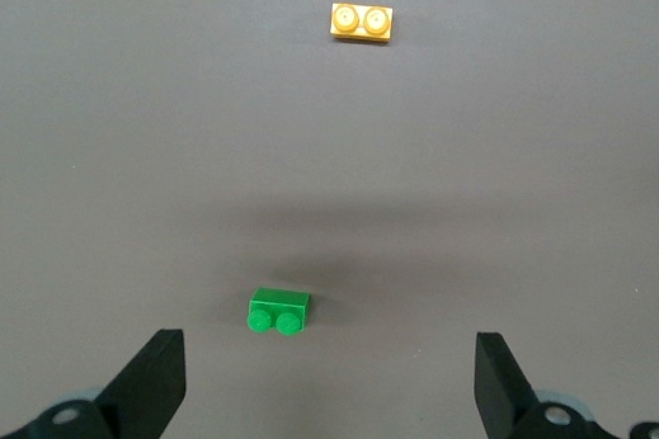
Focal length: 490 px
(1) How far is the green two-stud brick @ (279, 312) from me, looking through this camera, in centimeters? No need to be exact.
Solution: 54
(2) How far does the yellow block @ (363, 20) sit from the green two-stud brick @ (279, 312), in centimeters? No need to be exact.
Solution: 33
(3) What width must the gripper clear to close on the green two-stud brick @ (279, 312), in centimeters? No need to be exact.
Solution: 6
